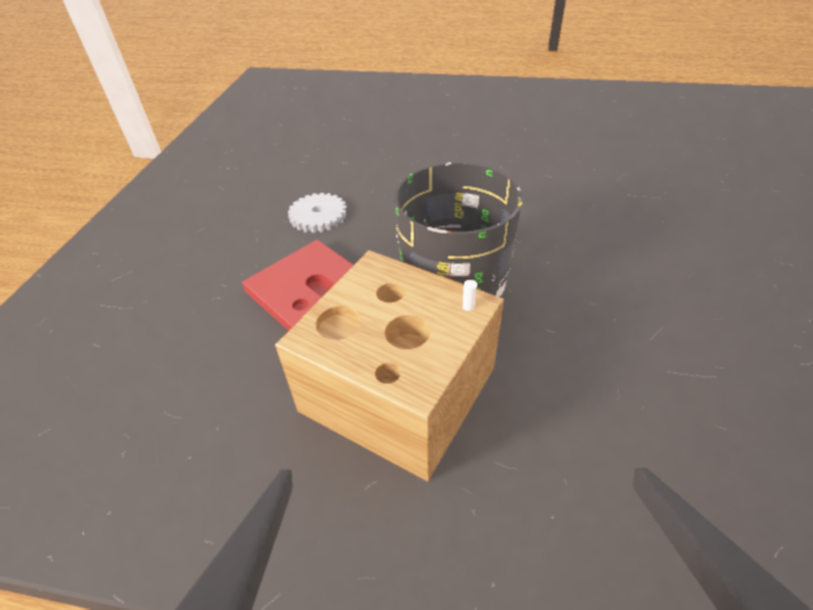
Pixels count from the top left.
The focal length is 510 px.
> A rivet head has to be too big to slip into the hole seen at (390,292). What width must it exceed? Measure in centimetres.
2
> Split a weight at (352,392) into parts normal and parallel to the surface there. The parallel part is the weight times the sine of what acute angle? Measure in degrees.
90
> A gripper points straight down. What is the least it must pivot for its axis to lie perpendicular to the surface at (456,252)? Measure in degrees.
89
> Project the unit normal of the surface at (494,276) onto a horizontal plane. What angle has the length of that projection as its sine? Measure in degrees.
87
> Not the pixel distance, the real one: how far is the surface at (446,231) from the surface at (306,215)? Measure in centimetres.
21
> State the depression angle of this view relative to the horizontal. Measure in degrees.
45
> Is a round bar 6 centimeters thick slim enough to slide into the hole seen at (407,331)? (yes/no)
No.
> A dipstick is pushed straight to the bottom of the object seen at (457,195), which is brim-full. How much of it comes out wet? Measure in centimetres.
8
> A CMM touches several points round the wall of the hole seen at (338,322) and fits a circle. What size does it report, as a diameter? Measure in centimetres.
3
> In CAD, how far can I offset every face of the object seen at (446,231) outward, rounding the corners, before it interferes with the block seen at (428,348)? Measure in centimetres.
1
